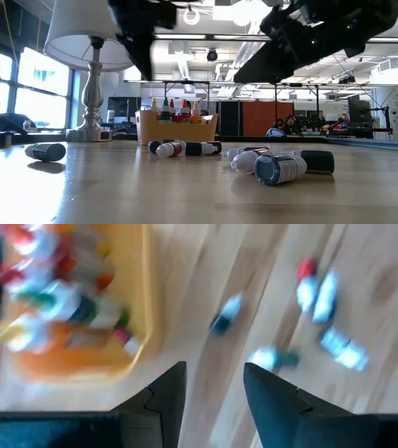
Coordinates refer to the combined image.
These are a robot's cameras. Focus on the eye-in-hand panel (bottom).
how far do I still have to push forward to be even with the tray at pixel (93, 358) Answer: About 0.124m.
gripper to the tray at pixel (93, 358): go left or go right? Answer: Pretty sure it's left.
